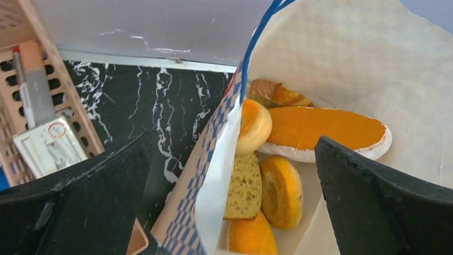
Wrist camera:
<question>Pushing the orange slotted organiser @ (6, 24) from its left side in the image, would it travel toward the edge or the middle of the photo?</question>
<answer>The middle</answer>
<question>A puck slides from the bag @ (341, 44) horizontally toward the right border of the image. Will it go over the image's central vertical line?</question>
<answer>No</answer>
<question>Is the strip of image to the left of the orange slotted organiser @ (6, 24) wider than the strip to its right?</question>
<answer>No</answer>
